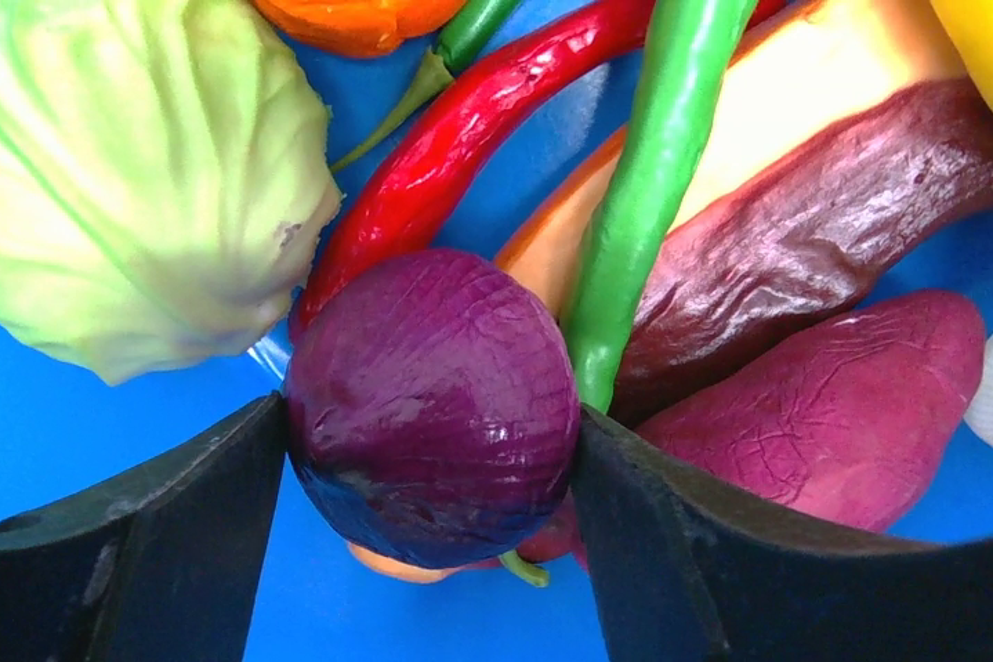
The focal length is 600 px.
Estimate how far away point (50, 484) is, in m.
0.142
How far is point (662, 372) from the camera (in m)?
0.166
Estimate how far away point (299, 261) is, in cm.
14.3
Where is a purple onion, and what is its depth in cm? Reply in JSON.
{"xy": [432, 393], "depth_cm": 11.4}
